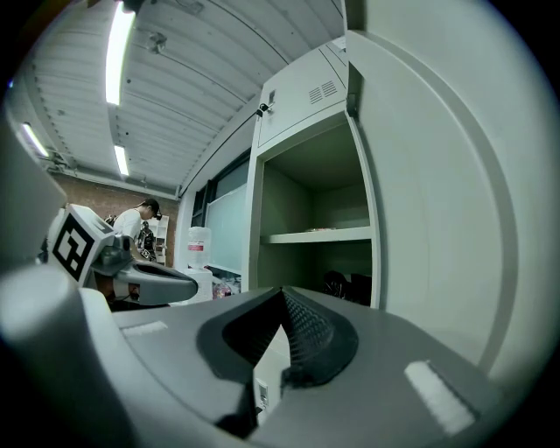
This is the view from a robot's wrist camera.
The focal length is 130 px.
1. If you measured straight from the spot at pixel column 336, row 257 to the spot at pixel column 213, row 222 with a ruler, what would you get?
247.3 centimeters
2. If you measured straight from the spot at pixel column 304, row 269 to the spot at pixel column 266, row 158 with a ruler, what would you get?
40.8 centimeters
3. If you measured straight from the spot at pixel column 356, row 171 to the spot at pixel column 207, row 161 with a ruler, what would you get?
258.0 centimeters
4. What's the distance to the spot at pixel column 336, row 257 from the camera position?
53.4 centimeters
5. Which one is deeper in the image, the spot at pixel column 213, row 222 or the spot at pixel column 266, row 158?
the spot at pixel column 213, row 222
